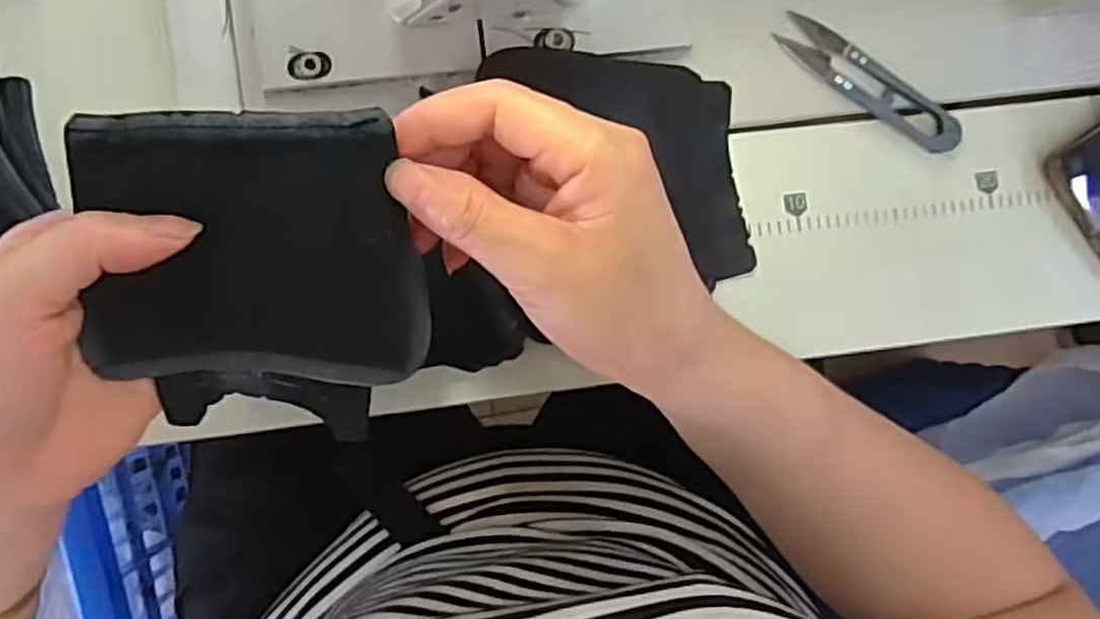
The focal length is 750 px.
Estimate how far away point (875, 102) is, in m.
0.364
